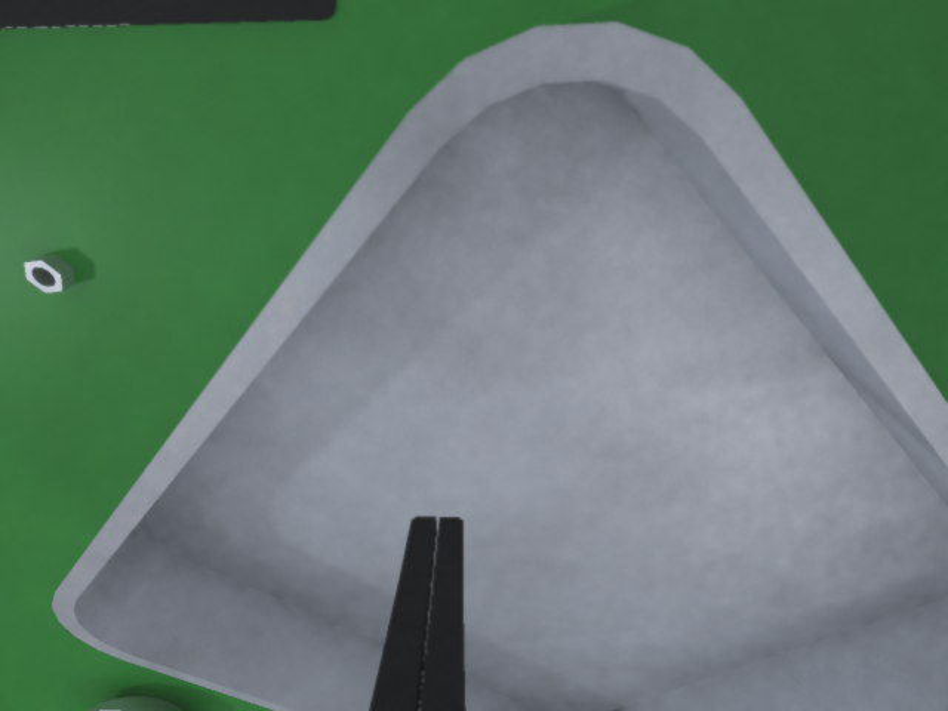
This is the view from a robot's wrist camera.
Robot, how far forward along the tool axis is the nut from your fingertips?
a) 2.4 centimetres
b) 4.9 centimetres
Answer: b
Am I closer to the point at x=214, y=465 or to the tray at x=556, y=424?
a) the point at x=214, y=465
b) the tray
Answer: b
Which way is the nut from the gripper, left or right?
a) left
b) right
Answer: a
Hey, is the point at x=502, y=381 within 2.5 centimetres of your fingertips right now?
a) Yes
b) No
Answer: b
